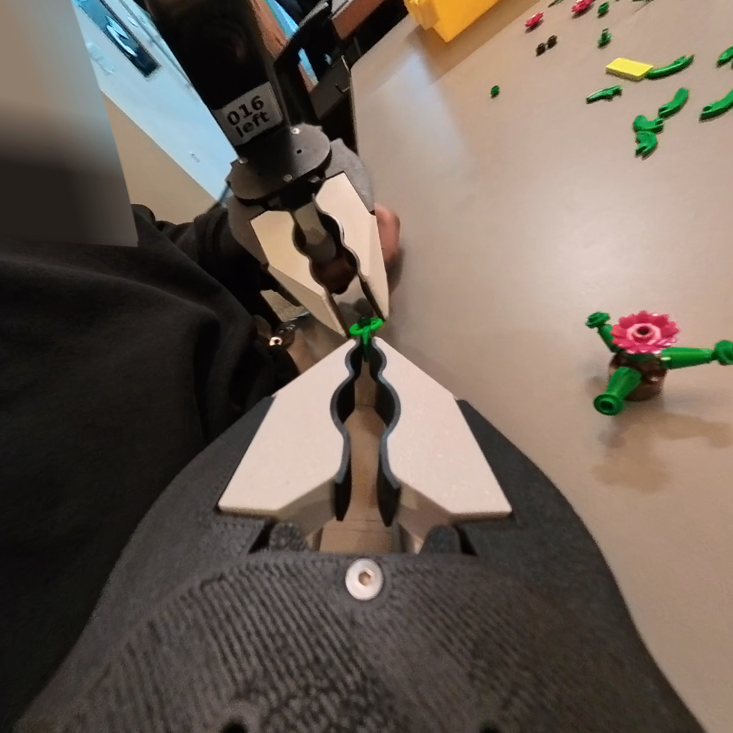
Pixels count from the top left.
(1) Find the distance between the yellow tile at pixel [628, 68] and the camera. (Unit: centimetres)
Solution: 19.3
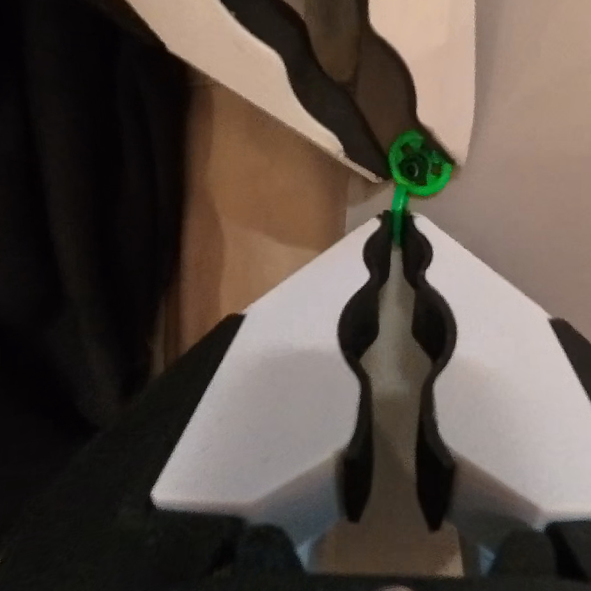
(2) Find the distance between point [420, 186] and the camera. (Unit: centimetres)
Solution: 13.8
